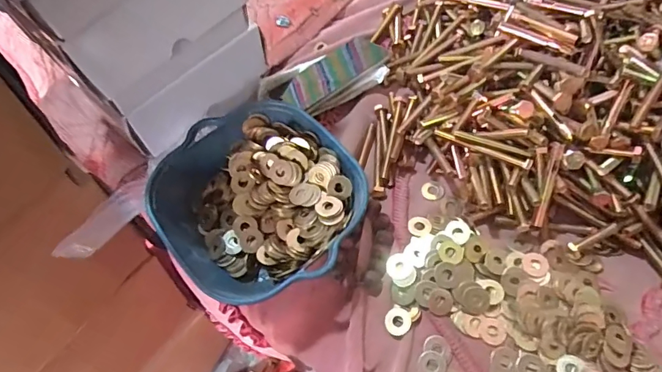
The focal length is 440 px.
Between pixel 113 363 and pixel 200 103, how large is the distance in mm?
367

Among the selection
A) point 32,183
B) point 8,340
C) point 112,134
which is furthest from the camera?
point 112,134

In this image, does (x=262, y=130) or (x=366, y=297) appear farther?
(x=262, y=130)

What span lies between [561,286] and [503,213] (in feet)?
0.289

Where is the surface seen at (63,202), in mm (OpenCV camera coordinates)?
(-243, 15, 403)

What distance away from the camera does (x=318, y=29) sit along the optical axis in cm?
63.2

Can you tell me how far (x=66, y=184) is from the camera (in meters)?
0.399

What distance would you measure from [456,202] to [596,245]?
0.147 metres

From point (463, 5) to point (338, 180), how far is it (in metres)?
0.340

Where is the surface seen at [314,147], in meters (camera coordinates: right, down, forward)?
(-0.017, -0.039, 0.455)

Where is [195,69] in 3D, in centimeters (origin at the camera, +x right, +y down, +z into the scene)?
(-14.0, -12.0, 45.9)

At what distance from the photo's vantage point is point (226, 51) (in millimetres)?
481

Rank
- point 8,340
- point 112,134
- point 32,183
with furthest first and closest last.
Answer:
point 112,134 > point 8,340 > point 32,183

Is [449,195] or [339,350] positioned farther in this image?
[449,195]

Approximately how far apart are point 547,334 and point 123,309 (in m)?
0.476

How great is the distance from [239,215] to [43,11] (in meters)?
0.234

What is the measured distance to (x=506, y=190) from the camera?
1.510 ft

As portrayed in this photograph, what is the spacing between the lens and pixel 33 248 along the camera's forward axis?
39.8 cm

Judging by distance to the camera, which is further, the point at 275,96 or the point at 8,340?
the point at 275,96

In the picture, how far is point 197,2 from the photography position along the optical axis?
0.418 metres

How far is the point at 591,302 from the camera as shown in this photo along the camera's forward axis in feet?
1.362

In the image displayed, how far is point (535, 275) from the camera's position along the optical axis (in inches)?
16.75

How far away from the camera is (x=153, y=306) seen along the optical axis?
2.009 ft
